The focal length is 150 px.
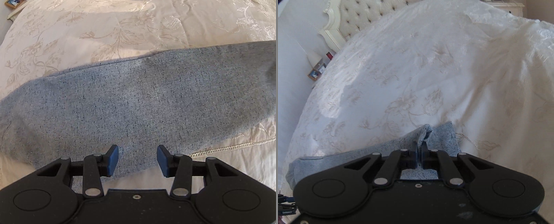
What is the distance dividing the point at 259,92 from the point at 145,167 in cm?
27.0

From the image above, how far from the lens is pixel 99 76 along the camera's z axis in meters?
0.28

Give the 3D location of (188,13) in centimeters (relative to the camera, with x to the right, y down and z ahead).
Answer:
(14.0, -27.1, 32.0)

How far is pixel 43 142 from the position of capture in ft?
0.79

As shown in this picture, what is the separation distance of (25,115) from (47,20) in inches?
16.92

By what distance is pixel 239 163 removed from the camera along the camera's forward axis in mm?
201

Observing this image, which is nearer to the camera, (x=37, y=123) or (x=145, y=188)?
(x=145, y=188)

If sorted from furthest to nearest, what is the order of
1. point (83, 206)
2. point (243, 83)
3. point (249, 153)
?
point (243, 83), point (249, 153), point (83, 206)

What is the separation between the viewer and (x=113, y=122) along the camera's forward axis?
0.24 meters

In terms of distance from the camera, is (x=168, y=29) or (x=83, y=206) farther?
(x=168, y=29)

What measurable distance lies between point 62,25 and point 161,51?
0.36m

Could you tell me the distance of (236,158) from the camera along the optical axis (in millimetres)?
205

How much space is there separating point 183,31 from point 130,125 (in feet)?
0.83

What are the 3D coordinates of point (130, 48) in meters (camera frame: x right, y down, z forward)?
(-0.015, -0.139, 0.299)

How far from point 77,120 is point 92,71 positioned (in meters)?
0.11

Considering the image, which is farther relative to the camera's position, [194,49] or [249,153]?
[194,49]

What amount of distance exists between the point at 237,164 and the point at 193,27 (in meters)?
0.32

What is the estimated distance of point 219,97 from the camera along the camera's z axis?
231 mm

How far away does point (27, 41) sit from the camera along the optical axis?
0.40m

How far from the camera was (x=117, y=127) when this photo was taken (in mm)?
234

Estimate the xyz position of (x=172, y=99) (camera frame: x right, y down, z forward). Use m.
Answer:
(0.058, -0.020, 0.242)

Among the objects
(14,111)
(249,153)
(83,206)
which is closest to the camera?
(83,206)

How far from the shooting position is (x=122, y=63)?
11.11 inches
